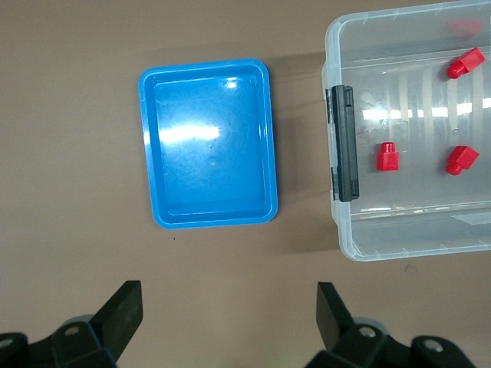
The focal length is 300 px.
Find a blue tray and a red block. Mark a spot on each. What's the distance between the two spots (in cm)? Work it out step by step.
Blue tray: pixel (209, 156), depth ~ 63.7 cm
Red block: pixel (387, 156), depth ~ 59.1 cm
Gap across the image ~ 36.1 cm
Depth gap = 63.7 - 59.1 = 4.6 cm
Distance = sqrt(gap across the image**2 + depth gap**2) = sqrt(36.1**2 + 4.6**2) = 36.4 cm
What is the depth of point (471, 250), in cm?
47.1
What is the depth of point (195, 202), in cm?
65.1
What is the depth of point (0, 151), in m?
0.646
